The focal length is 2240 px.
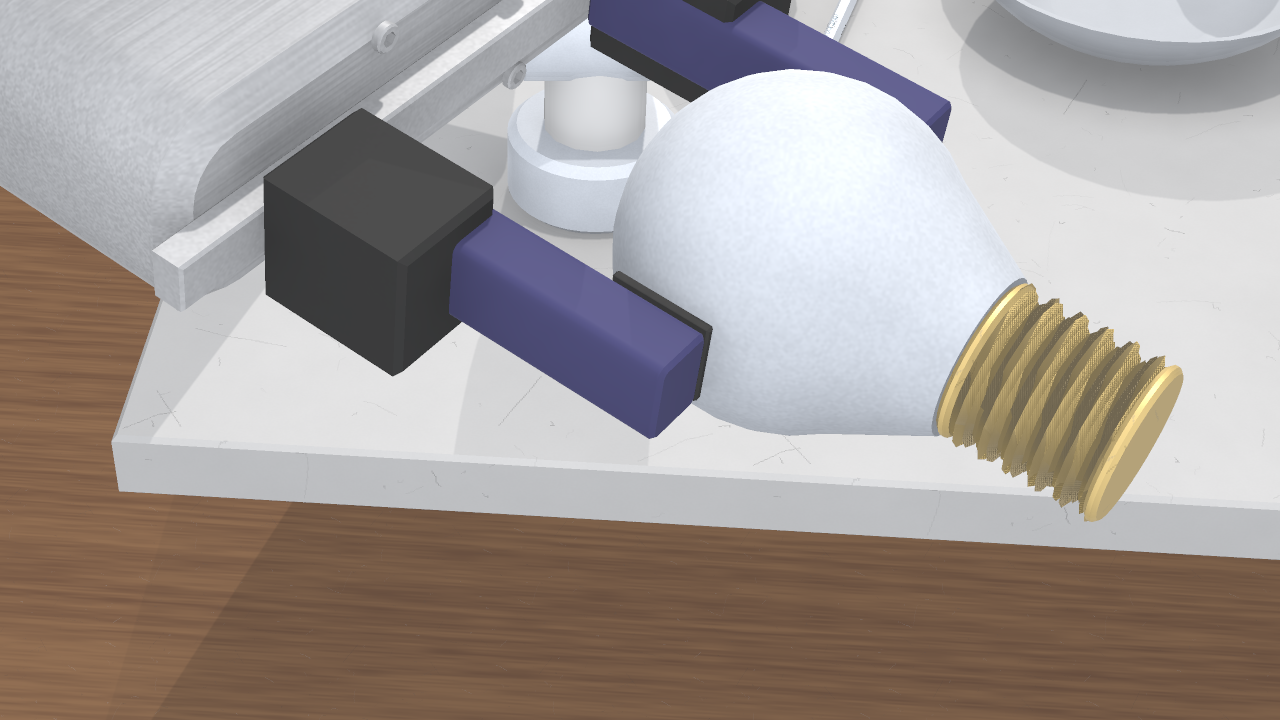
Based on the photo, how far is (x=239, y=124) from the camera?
0.317 metres

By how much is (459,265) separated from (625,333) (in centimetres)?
2.7

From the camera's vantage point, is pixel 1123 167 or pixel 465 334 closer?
pixel 465 334

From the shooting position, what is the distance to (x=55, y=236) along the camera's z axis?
89.60 inches

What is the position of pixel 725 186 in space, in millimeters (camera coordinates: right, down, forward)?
(12, -24, 309)

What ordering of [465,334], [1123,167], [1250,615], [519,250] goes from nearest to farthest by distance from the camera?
[519,250] → [465,334] → [1123,167] → [1250,615]

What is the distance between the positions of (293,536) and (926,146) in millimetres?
1685

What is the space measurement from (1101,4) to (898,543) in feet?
3.017

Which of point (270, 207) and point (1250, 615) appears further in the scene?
point (1250, 615)

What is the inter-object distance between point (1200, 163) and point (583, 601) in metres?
0.981

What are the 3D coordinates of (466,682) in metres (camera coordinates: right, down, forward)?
(-0.142, 0.264, 1.834)

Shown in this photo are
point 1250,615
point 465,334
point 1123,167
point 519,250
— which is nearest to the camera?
point 519,250

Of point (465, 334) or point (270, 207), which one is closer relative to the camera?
point (270, 207)

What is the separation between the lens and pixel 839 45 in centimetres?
35.6

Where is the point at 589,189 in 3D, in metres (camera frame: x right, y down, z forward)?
(-0.021, -0.072, 0.947)

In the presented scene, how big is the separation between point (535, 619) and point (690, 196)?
63.01 inches

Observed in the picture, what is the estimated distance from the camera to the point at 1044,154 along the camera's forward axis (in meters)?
1.026

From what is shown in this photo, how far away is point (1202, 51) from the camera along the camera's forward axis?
3.400ft

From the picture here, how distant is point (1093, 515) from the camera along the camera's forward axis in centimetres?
31.0

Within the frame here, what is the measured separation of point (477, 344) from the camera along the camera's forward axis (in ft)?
2.976

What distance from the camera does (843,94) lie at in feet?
1.043

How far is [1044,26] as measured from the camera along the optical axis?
41.48 inches

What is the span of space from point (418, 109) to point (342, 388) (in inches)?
21.61
